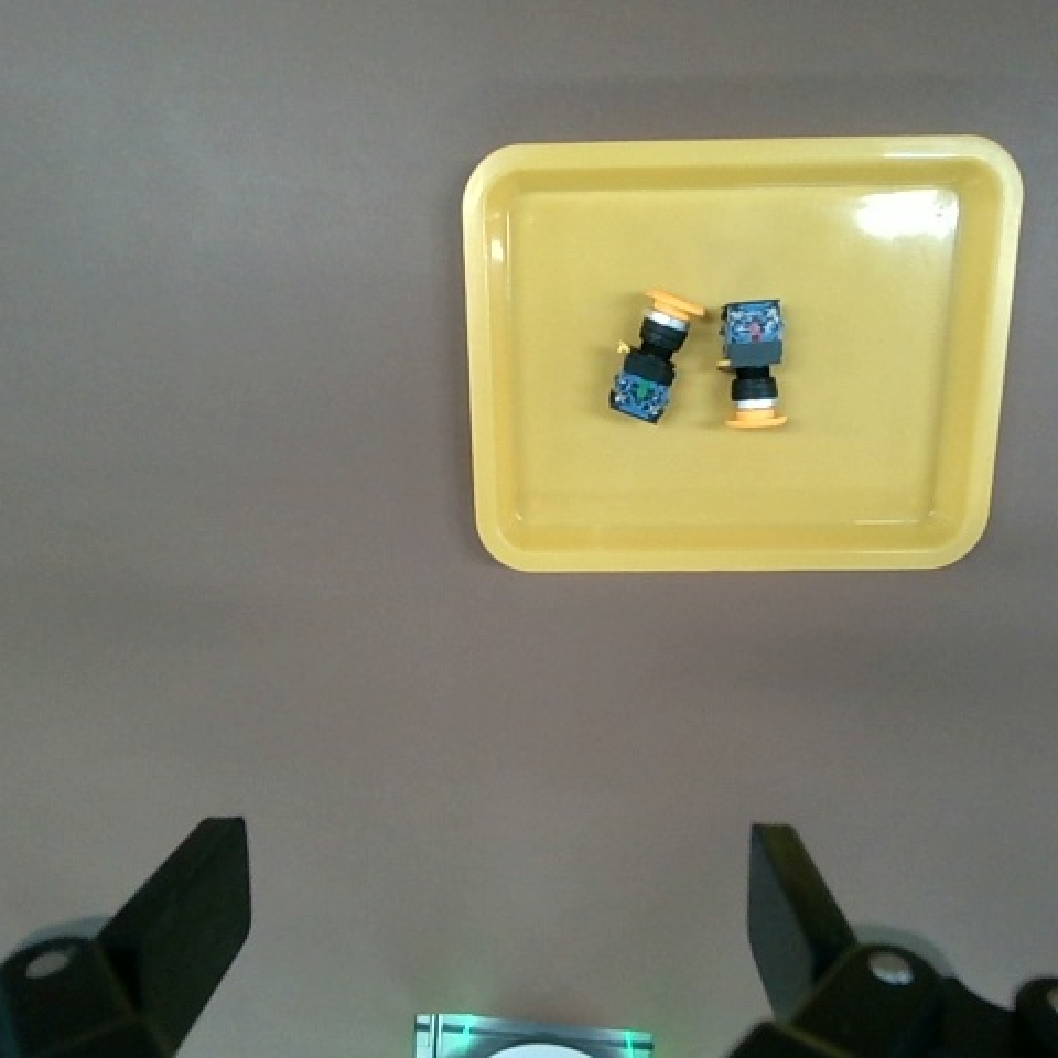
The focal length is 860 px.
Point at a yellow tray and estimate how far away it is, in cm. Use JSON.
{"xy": [882, 241], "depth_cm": 53.4}
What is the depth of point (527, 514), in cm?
58.8
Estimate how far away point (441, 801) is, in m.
0.642
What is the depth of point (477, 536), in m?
0.591
